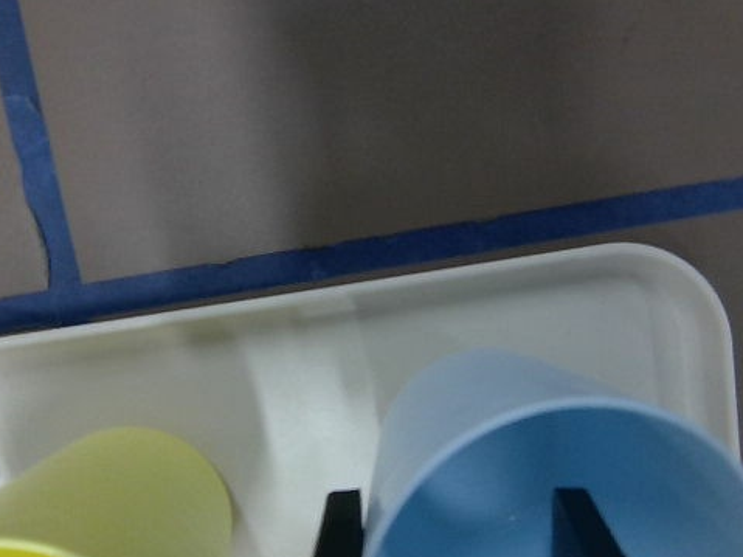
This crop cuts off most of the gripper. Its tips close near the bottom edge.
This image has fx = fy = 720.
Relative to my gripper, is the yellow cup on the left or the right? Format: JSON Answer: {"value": "left"}
